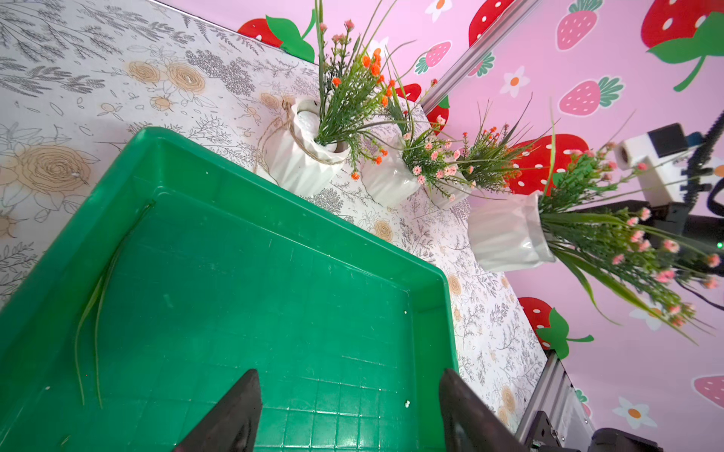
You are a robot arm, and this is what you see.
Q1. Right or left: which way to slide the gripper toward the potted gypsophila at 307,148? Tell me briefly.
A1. Left, as far as I can tell.

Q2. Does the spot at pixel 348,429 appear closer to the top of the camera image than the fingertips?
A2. No.

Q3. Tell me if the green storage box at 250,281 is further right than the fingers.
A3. no

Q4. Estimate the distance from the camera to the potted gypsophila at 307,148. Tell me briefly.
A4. Looks like 28 centimeters.

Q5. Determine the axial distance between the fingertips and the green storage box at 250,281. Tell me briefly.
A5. 15 centimeters from the fingertips.

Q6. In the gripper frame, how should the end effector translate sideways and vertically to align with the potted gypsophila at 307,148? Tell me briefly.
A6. You'd move 5 centimeters left and 4 centimeters up.

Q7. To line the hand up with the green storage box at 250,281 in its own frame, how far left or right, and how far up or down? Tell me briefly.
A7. You'd move 10 centimeters left and 7 centimeters down.

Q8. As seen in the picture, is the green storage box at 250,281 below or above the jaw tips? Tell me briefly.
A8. The green storage box at 250,281 appears above the jaw tips in the picture.

